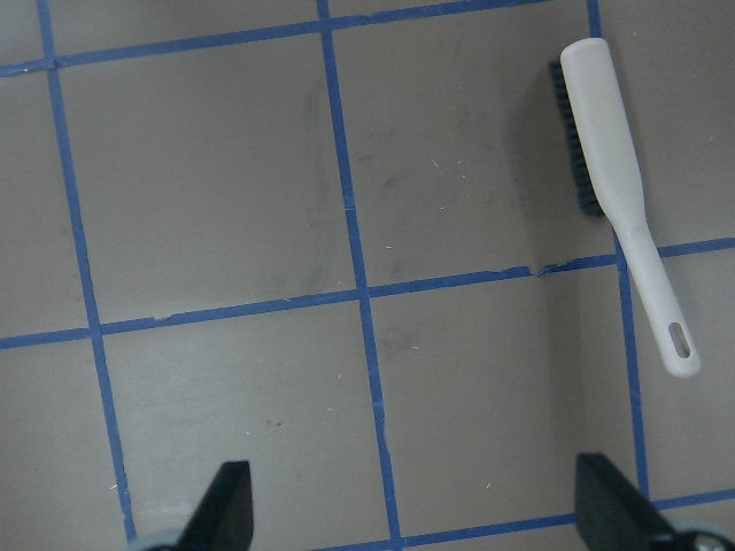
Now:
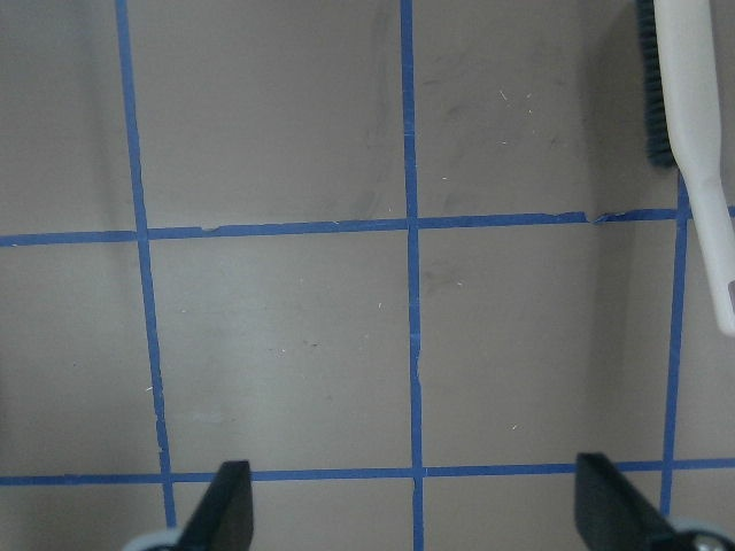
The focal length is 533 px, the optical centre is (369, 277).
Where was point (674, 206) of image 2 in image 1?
[612, 251]
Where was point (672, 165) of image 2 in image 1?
[602, 215]
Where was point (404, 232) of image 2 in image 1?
[356, 302]
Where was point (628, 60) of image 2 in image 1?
[549, 120]
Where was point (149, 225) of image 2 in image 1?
[102, 320]
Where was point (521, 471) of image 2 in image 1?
[501, 529]
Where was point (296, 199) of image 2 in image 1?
[246, 280]
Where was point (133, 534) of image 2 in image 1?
out of view
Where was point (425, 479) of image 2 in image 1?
[405, 548]
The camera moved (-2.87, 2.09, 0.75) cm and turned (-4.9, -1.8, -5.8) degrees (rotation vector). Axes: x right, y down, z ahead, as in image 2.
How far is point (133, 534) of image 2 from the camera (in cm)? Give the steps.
Match in image 1: out of view, so can't triangulate
Depth by eye ≈ 53.2 cm
